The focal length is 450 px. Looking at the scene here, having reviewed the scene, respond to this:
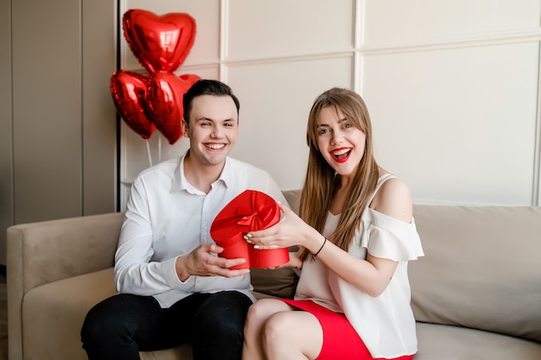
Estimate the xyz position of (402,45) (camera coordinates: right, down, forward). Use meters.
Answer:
(0.57, -0.58, 1.93)

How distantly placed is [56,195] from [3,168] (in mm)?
661

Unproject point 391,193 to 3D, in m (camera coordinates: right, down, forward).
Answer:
(0.33, 0.04, 1.23)

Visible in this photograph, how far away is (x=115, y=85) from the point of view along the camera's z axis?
235 centimetres

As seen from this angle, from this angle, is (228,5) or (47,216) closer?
(228,5)

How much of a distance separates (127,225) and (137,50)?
1150 millimetres

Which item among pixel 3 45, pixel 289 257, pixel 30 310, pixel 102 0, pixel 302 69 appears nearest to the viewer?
pixel 289 257

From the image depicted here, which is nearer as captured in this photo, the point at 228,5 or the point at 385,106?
the point at 385,106

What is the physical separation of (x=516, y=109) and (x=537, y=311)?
2.55 feet

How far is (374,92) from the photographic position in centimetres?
201

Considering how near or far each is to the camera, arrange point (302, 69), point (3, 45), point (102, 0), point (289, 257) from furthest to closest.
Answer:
point (3, 45) > point (102, 0) > point (302, 69) > point (289, 257)

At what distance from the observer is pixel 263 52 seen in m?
2.31

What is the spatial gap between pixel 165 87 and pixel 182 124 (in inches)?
23.7

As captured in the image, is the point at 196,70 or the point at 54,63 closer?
the point at 196,70

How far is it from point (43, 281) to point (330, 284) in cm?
129

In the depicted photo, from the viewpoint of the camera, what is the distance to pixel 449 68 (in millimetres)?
1853

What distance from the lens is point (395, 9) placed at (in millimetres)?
1947

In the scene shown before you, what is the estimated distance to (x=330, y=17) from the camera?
2104 mm

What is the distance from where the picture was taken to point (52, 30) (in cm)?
308

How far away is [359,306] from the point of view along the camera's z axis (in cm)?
123

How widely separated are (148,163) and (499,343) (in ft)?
6.80

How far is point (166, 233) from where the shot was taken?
1589 millimetres

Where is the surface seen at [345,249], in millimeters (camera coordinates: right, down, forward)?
(213, 197, 1279)
